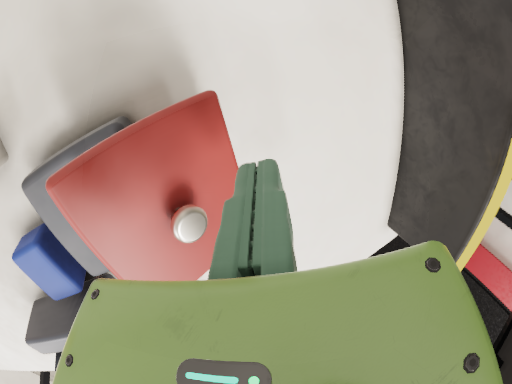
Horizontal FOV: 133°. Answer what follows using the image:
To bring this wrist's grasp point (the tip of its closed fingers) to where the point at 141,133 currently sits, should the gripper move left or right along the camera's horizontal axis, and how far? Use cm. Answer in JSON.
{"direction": "left", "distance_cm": 7.6}

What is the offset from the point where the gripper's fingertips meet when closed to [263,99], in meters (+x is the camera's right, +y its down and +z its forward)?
(0.005, -0.086, 0.093)

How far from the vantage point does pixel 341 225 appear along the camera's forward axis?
16.34 inches

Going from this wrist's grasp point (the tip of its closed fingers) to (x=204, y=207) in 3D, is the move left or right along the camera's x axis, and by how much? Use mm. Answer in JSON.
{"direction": "left", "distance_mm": 46}

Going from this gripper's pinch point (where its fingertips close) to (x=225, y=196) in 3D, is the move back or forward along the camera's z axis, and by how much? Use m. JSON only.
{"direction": "forward", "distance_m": 0.047}

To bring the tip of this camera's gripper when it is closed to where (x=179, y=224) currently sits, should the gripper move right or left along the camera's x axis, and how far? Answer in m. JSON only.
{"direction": "left", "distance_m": 0.054}

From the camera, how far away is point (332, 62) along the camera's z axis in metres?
0.242

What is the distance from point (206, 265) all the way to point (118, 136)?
0.137 m

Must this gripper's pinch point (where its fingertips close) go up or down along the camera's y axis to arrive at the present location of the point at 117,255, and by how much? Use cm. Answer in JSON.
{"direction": "down", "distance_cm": 6.5}

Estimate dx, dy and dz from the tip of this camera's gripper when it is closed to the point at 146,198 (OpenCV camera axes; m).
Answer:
(-0.078, 0.024, -0.006)

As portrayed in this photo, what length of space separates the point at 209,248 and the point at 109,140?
0.413 ft

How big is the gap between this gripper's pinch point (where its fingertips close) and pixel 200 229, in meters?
0.063

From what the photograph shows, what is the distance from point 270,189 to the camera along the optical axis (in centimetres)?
9.7

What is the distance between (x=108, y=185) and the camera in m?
0.116

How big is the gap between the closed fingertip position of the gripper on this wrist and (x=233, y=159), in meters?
0.048

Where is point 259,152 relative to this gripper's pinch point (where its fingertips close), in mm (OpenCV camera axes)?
(1, -29, 125)

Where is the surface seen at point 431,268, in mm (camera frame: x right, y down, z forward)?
(39, 17, 36)

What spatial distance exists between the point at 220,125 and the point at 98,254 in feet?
0.433

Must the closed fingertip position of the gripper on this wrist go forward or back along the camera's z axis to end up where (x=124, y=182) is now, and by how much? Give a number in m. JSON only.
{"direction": "back", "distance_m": 0.021}

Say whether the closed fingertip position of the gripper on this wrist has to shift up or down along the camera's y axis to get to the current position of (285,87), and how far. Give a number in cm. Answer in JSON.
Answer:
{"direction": "up", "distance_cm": 10.3}
